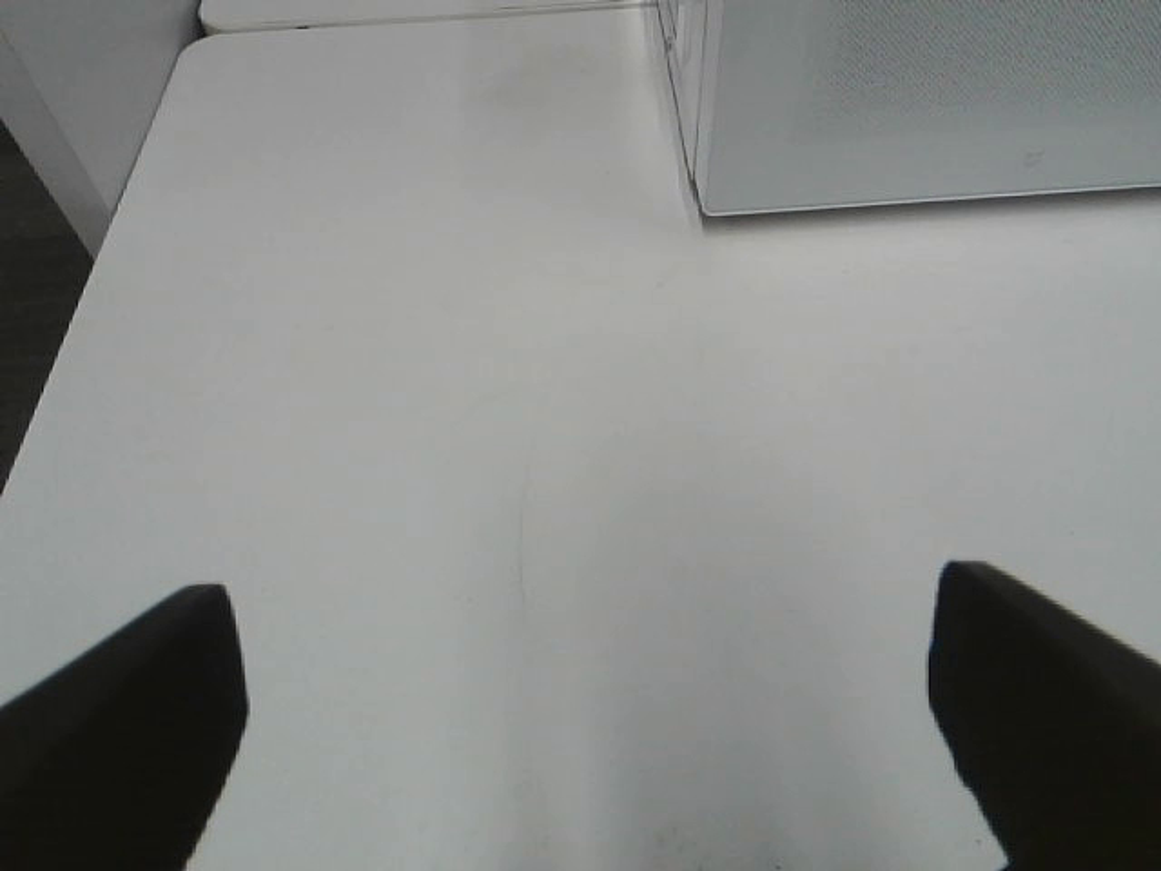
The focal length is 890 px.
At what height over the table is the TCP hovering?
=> ~248 mm
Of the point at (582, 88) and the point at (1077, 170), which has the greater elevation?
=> The point at (1077, 170)
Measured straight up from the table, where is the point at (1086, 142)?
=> ~44 mm
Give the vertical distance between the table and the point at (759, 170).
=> ~41 mm
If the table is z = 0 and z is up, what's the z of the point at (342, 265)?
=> ~0 mm
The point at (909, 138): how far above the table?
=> ~56 mm
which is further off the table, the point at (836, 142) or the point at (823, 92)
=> The point at (823, 92)
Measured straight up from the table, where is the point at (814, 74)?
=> ~100 mm
